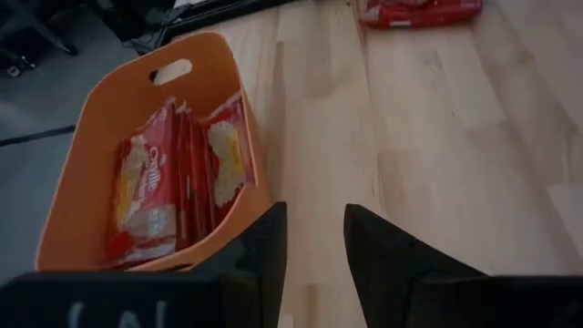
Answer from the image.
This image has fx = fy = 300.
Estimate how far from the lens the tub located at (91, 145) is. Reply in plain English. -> The camera is 32.6 cm from the tub located at (91, 145).
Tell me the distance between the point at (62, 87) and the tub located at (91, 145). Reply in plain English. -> Approximately 329.0 cm.
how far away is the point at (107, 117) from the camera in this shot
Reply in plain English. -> Depth: 36.1 cm.
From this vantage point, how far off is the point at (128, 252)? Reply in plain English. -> The point at (128, 252) sits about 23.0 cm away.
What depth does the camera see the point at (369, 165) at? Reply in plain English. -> The camera is 32.8 cm from the point at (369, 165).
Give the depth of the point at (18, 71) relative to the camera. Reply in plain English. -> That's 331.6 cm.
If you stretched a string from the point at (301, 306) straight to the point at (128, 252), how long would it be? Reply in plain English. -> About 15.6 cm apart.
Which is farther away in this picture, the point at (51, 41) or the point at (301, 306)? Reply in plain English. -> The point at (51, 41), by depth.
